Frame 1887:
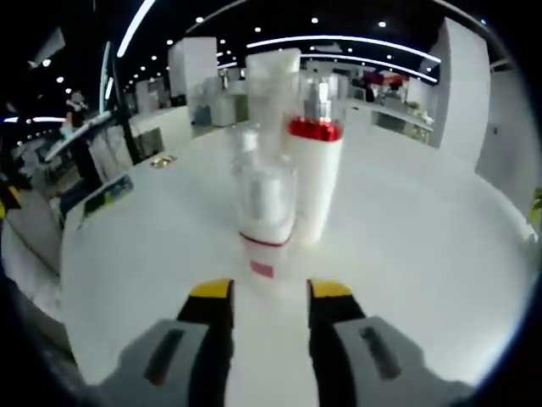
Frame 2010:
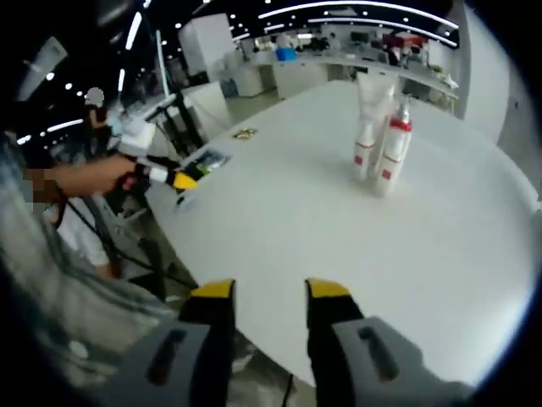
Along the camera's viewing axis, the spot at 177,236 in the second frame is 1ft out.
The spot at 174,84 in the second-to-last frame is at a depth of 11ft.
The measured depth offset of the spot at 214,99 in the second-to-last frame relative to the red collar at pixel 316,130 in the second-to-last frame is 9ft.
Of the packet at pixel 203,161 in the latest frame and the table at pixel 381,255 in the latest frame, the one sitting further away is the packet.
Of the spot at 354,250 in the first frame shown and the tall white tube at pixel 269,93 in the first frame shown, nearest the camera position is the tall white tube at pixel 269,93 in the first frame shown.
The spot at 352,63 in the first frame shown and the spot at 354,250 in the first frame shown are 19ft apart.
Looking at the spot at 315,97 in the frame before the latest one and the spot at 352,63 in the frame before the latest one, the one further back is the spot at 352,63 in the frame before the latest one.
